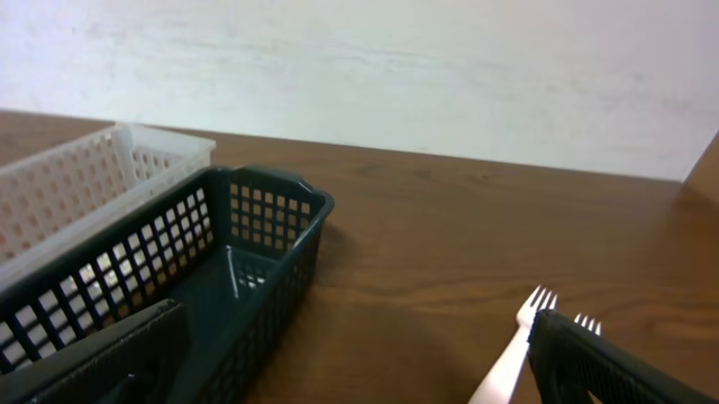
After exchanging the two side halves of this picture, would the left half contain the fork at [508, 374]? yes
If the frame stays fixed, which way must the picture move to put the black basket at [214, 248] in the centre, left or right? right
